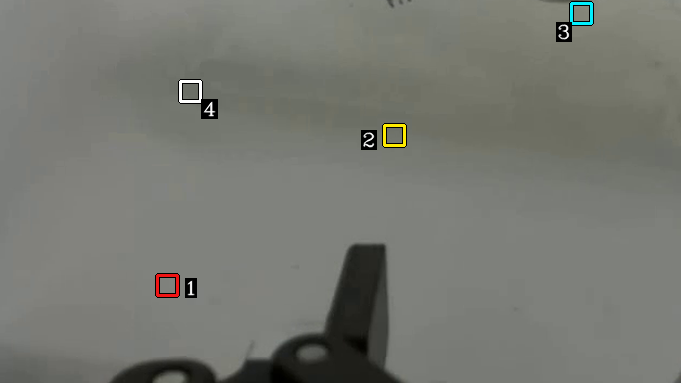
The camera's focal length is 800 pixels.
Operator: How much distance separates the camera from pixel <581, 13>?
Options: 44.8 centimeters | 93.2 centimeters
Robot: 44.8 centimeters
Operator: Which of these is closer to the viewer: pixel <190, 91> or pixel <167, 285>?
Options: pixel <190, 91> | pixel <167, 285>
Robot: pixel <167, 285>
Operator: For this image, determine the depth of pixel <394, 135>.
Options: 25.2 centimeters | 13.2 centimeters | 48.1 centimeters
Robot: 48.1 centimeters
